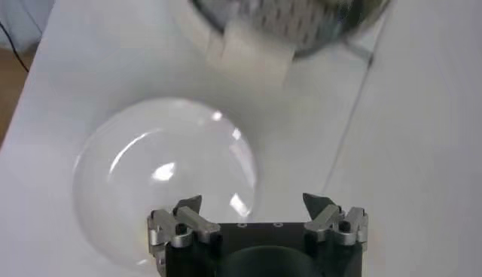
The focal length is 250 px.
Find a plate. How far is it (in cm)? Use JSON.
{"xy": [162, 177], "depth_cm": 44.6}
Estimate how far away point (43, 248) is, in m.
0.399
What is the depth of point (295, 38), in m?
0.353
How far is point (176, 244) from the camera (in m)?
0.147
